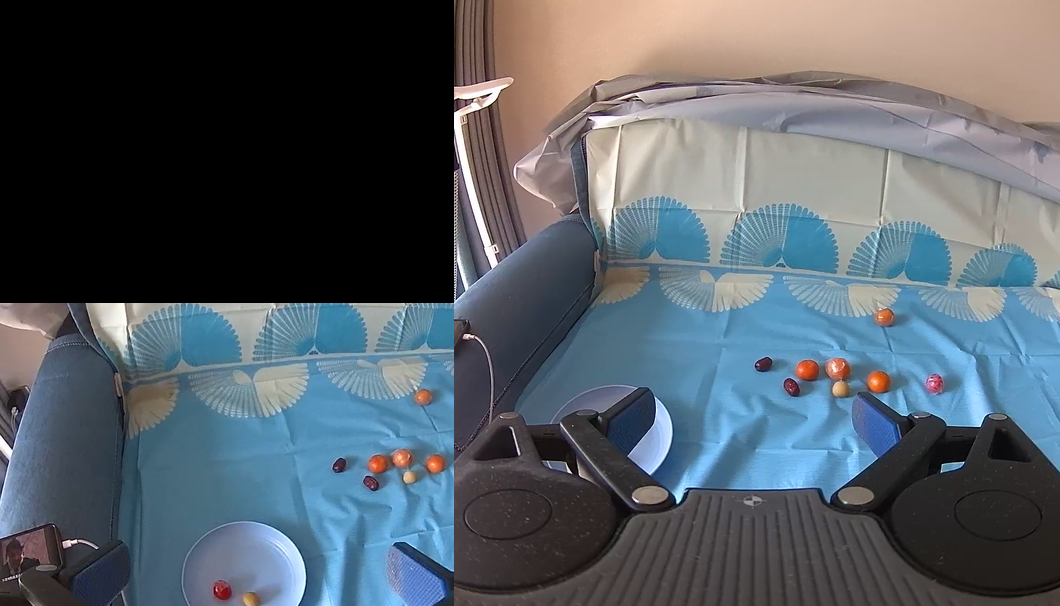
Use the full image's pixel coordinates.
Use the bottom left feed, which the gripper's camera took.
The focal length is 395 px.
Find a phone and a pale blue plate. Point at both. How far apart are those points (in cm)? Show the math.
Phone: pixel (16, 560), depth ≈ 46.6 cm
Pale blue plate: pixel (267, 546), depth ≈ 65.1 cm
Difference across the image ≈ 35.7 cm
Depth difference = 65.1 - 46.6 = 18.5 cm
Total distance = √(difference across the image² + depth difference²) = √(35.7² + 18.5²) = 40.2 cm
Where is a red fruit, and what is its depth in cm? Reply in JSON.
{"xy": [222, 590], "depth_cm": 58.6}
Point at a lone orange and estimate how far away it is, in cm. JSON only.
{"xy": [423, 397], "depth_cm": 81.9}
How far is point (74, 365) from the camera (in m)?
0.747
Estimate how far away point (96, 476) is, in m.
0.648
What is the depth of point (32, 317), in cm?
72.6
